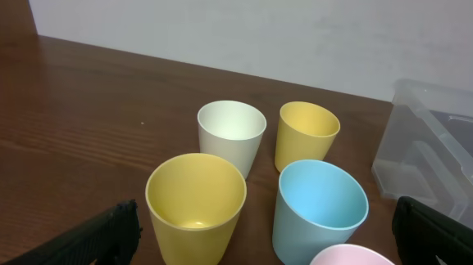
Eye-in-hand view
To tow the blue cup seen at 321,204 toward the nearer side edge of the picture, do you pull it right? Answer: yes
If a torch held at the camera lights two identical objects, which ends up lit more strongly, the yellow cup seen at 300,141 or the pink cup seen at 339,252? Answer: the pink cup
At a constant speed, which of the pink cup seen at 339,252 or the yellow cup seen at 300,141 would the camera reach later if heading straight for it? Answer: the yellow cup
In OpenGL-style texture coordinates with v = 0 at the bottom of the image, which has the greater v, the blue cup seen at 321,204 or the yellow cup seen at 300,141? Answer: the yellow cup
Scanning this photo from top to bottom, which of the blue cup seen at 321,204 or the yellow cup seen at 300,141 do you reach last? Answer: the blue cup
